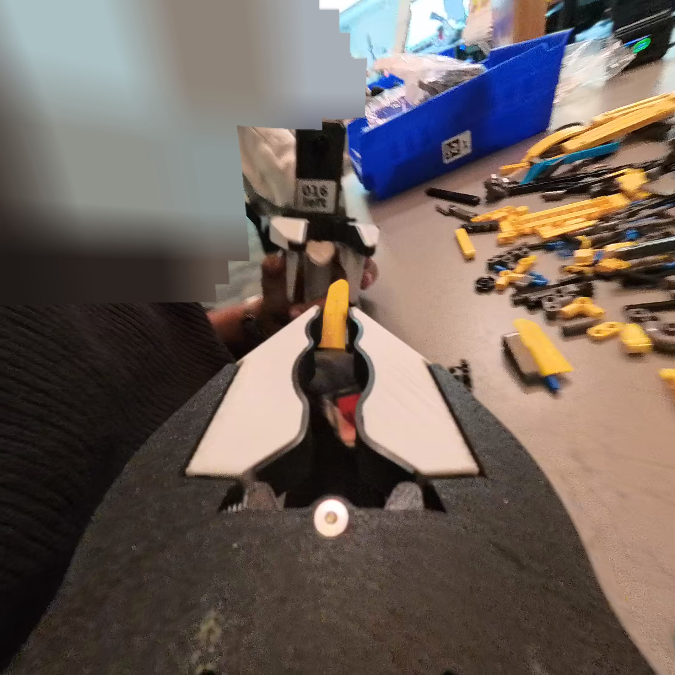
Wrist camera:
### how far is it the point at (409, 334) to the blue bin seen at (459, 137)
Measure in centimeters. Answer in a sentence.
Between the point at (409, 334) and the blue bin seen at (459, 137), the distance is 36.5 cm.

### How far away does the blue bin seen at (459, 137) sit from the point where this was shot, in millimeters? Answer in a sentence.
Measured from the camera, the blue bin seen at (459, 137) is 418 mm away.

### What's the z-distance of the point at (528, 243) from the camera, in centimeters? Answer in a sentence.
Measured from the camera, the point at (528, 243) is 24.7 cm away.

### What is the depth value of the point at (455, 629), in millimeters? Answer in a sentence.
The depth of the point at (455, 629) is 40 mm.

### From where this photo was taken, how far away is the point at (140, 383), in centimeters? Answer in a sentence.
Seen from the camera, the point at (140, 383) lies at a depth of 20.6 cm.

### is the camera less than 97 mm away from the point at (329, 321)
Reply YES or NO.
NO

